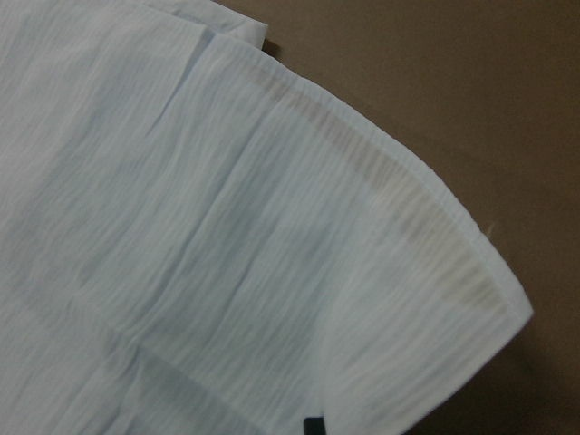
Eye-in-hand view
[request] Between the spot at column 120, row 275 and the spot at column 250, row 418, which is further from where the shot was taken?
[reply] the spot at column 120, row 275
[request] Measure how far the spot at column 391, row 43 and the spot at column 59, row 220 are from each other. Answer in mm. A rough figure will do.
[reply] 203 mm
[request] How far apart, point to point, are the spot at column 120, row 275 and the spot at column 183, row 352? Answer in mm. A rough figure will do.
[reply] 54 mm
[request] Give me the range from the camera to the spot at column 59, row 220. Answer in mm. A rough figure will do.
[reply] 236 mm
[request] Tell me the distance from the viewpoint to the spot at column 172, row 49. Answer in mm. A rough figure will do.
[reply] 247 mm
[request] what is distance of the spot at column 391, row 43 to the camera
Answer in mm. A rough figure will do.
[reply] 210 mm
